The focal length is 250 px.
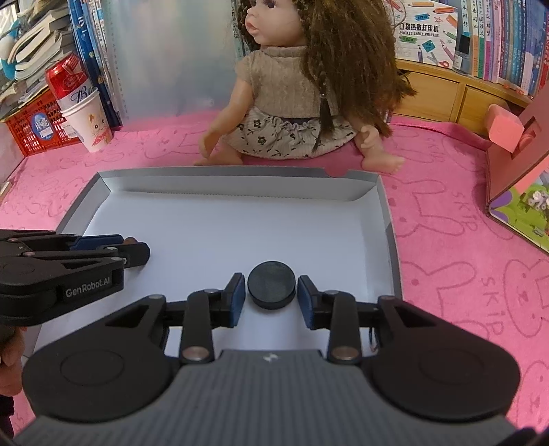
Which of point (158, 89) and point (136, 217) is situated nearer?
point (136, 217)

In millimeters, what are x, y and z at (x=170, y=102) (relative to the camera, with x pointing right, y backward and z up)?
(-159, -353, 184)

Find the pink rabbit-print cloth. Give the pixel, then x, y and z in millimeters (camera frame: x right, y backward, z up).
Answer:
(446, 240), at (156, -189, -20)

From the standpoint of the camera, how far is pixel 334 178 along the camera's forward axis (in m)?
0.210

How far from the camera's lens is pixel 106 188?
260mm

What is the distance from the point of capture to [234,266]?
0.629 ft

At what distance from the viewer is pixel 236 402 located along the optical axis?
4.1cm

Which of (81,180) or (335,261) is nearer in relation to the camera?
(335,261)

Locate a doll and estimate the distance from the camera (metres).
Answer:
[291,102], 0.246 metres

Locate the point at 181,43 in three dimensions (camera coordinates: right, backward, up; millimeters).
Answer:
(-130, -290, 253)

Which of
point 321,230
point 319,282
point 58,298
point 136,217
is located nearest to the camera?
point 58,298

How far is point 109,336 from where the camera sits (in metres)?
0.055

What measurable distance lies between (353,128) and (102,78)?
41.2cm

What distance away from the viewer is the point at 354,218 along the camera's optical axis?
0.687 feet

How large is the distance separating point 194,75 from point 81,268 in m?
0.325

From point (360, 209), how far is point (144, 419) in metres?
0.210

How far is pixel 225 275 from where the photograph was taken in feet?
0.616

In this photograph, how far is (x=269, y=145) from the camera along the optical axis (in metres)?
0.286

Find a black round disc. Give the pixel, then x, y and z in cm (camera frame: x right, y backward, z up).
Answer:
(271, 284), at (0.1, -16.8, -4.4)

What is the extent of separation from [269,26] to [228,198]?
0.555ft
